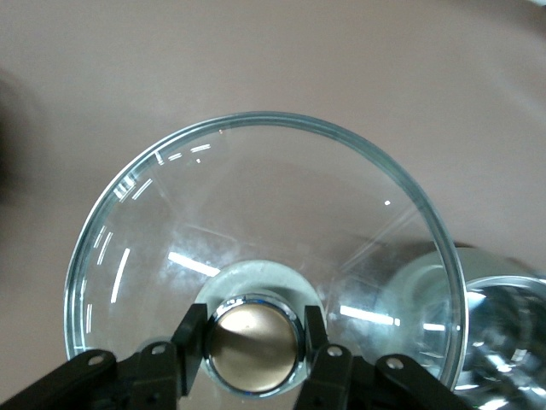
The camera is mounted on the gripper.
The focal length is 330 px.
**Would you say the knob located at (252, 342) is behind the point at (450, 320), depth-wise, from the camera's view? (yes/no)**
no

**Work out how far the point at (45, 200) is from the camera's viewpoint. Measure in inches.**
about 20 inches

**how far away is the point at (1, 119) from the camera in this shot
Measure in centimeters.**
about 50 centimeters

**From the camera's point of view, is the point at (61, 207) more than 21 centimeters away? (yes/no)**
yes

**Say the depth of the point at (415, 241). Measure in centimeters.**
about 43 centimeters

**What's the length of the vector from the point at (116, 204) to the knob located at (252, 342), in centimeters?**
about 12 centimeters

